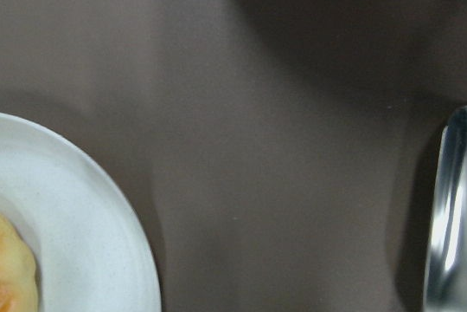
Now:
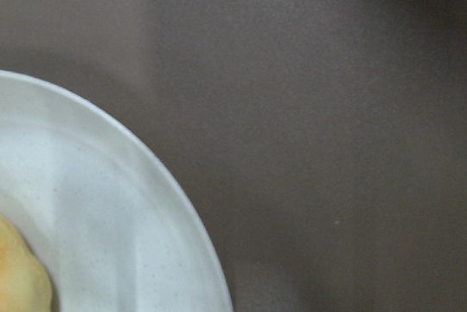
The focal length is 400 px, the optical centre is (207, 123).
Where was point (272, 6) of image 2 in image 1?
[193, 70]
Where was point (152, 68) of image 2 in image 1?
[110, 110]
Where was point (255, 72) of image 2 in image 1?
[181, 115]
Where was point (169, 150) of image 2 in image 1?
[122, 168]
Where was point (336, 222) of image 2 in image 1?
[234, 219]
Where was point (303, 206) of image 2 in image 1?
[212, 208]
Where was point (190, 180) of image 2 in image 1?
[136, 190]
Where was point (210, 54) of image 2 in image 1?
[151, 102]
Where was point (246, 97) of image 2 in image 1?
[174, 133]
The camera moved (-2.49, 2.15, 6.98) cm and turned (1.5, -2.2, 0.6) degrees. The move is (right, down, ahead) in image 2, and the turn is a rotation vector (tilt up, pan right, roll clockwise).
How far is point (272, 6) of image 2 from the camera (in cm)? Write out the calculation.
In image 1: (193, 70)
Lens distortion: small
Corrected for the turn = (193, 70) rotated by (-1.5, 2.2, -0.6) degrees = (208, 81)
Parallax in y = 81 − 6 = 75 px
Pixels from centre = 81 − 123 = -42 px
Depth = (focal length × move down − pixels from centre × move ahead) ÷ parallax = (400 × 2.15 − (-42) × 6.98) ÷ 75 = (860 − (-293.16)) ÷ 75 = 1153.16 ÷ 75 = 15.4 cm
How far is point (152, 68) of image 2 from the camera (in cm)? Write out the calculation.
In image 1: (110, 110)
Lens distortion: small
Corrected for the turn = (110, 110) rotated by (-1.5, 2.2, -0.6) degrees = (126, 121)
Parallax in y = 121 − 68 = 53 px
Pixels from centre = 121 − 123 = -2 px
Depth = (focal length × move down − pixels from centre × move ahead) ÷ parallax = (400 × 2.15 − (-2) × 6.98) ÷ 53 = (860 − (-13.96)) ÷ 53 = 873.96 ÷ 53 = 16.5 cm
